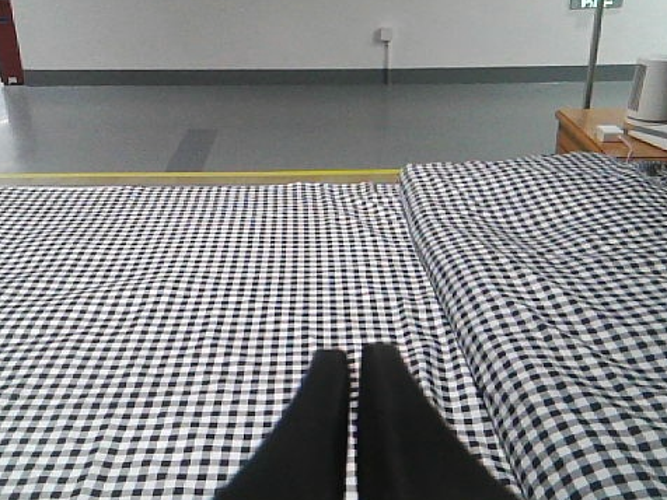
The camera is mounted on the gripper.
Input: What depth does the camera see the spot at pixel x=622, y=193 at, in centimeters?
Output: 120.5
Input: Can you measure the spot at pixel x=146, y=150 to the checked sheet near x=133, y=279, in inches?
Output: 98.6
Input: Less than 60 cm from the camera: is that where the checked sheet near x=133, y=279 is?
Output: No.
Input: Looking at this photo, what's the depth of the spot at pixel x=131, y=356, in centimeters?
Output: 92.8
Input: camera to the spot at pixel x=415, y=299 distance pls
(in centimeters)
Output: 105.6
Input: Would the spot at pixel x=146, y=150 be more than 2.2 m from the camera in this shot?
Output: Yes.
